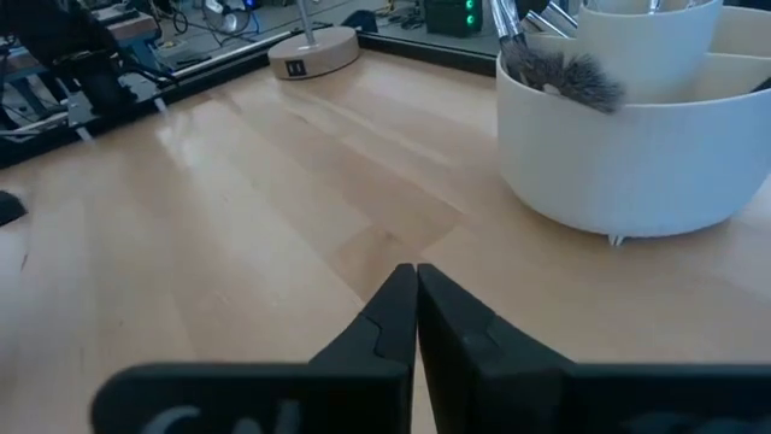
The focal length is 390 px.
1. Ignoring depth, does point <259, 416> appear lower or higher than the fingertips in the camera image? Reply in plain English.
In the camera image, point <259, 416> appears lower than the fingertips.
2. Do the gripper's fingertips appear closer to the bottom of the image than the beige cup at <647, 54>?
Yes.
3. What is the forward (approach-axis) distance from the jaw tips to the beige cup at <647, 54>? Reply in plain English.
In the gripper's forward direction, the gap from the tips to the beige cup at <647, 54> measures 0.079 metres.
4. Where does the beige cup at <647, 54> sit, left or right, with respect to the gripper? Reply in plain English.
To line up with the beige cup at <647, 54>, the gripper must shift right.
